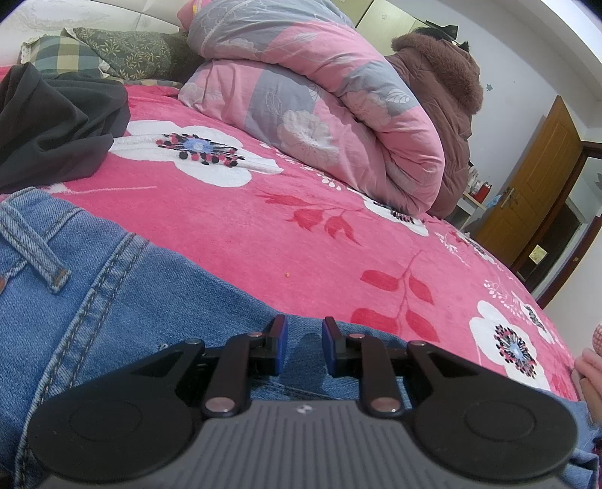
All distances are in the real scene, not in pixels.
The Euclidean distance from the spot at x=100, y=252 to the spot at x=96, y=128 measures 18.8 centimetres.
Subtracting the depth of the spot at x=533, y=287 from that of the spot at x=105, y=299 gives -235.9 centimetres.
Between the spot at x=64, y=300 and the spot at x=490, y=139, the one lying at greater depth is the spot at x=490, y=139.
